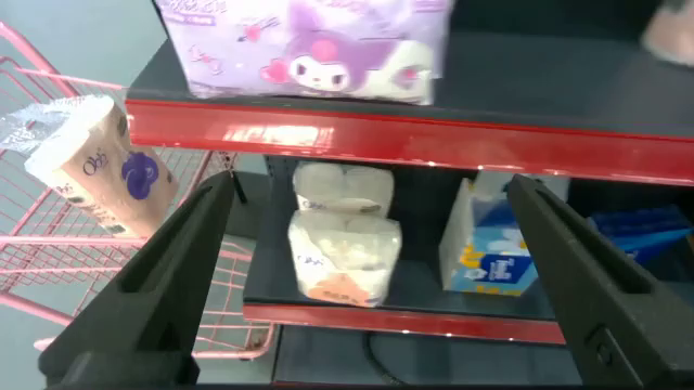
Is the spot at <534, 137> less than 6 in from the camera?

No.

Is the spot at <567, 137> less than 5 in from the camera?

No.

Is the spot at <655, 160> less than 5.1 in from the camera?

No.

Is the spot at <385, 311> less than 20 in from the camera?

No.

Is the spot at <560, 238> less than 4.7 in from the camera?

Yes.

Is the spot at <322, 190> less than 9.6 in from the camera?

No.

